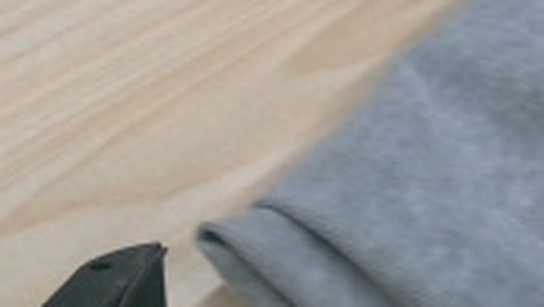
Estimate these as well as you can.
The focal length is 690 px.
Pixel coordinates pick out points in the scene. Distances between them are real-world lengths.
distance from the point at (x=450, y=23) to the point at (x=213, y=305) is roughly 99 mm
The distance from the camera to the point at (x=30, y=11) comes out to 202 mm.
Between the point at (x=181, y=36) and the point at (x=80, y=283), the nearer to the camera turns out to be the point at (x=80, y=283).
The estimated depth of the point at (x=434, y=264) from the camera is 138 mm.
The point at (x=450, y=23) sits 187 mm from the camera.
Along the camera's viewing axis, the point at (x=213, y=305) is 149 mm out.
